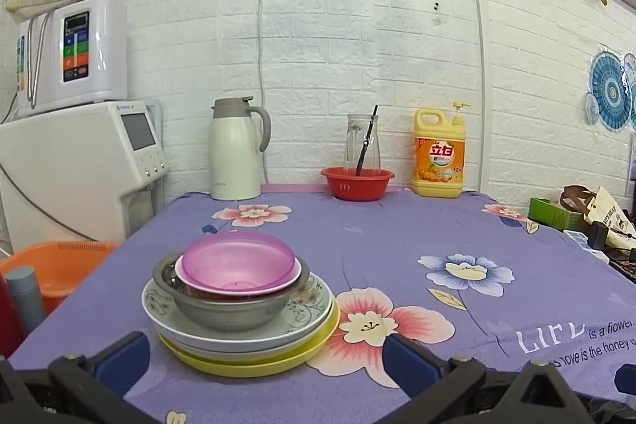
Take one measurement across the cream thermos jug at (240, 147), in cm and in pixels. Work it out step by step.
Physical size: about 13.7 cm
Edges: (209, 145), (264, 150)
Size in the image = sqrt((264 - 209)^2 + (150 - 145)^2) = 55 px
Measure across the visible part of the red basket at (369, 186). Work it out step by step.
Physical size: about 14.2 cm
Edges: (328, 182), (387, 186)
Size in the image = sqrt((387 - 328)^2 + (186 - 182)^2) = 59 px
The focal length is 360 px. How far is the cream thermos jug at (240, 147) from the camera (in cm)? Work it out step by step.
Distance = focal length * physical size / size in the image = 360 * 13.7 / 55 = 89.7 cm
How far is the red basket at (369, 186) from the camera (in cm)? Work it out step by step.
Distance = focal length * physical size / size in the image = 360 * 14.2 / 59 = 86.6 cm
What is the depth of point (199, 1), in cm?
81.7
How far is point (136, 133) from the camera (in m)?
0.806
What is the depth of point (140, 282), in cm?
44.6
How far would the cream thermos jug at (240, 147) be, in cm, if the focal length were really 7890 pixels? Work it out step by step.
Distance = focal length * physical size / size in the image = 7890 * 13.7 / 55 = 1965.3 cm
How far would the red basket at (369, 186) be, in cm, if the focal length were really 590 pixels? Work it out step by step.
Distance = focal length * physical size / size in the image = 590 * 14.2 / 59 = 142.0 cm
